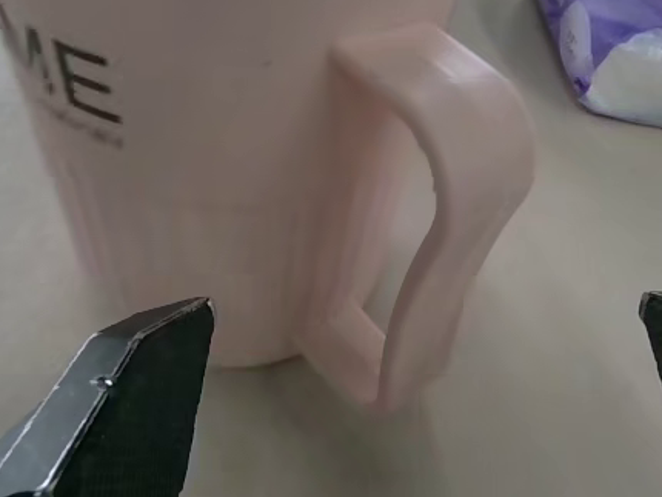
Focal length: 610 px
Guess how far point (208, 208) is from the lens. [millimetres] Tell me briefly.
Approximately 104 mm.
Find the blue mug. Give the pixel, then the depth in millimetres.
There isn't a blue mug in this view.
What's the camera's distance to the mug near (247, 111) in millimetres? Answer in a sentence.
Its depth is about 90 mm.
